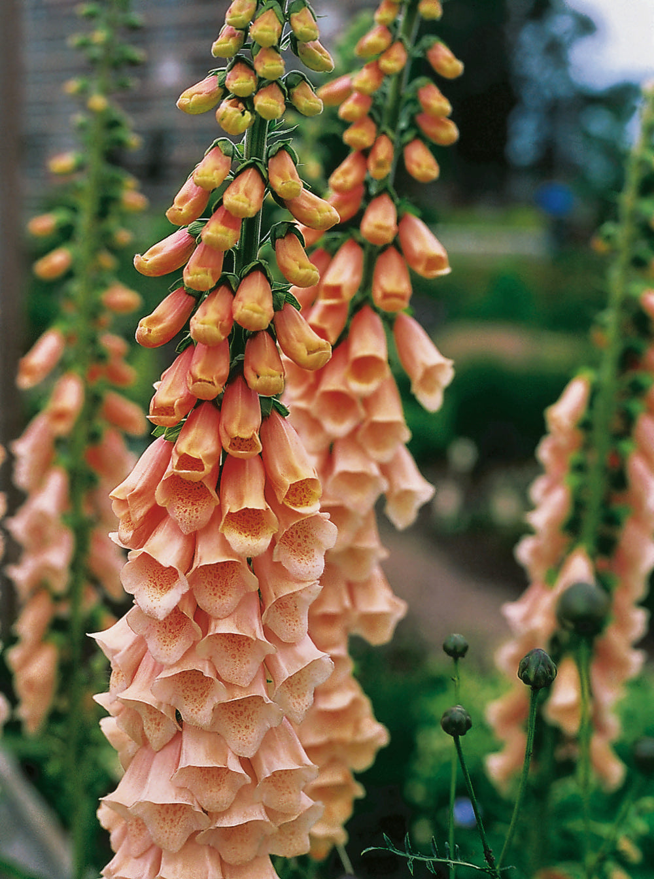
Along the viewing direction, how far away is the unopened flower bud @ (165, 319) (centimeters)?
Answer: 53.7
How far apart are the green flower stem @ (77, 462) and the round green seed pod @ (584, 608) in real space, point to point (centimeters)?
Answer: 43.6
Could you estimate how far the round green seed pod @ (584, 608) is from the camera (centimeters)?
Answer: 58.5
